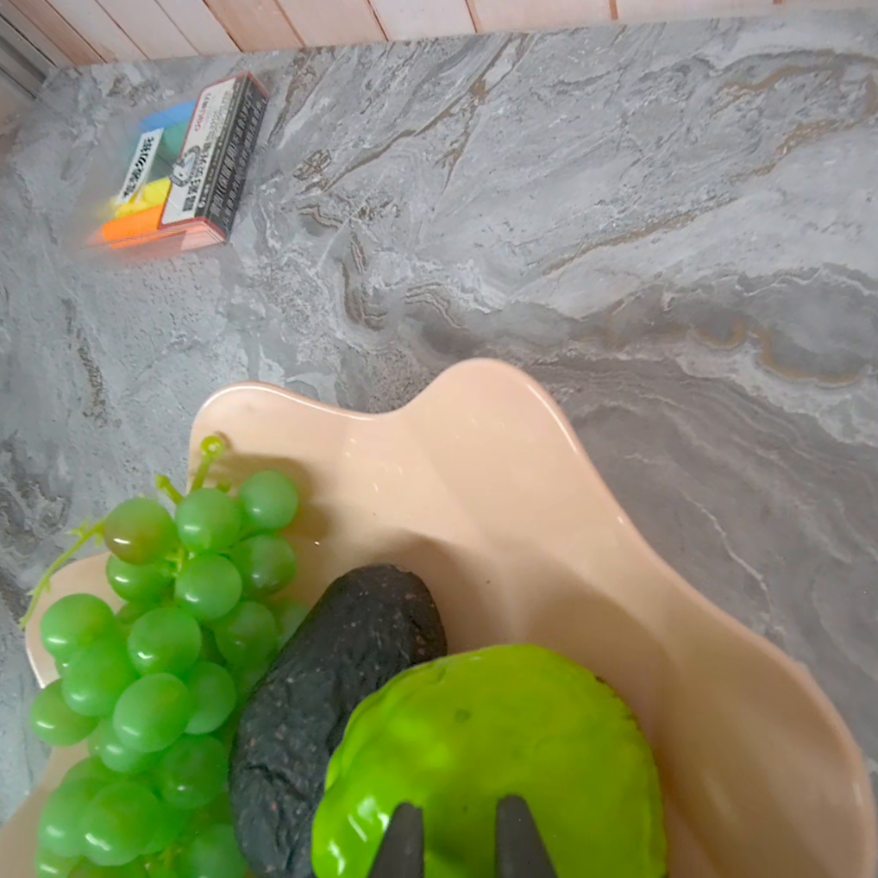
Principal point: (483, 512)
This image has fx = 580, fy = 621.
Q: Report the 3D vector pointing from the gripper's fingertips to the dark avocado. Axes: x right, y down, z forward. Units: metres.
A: (-0.026, -0.017, 0.067)
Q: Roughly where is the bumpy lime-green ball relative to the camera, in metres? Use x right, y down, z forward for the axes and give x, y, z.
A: (0.007, 0.037, 0.106)
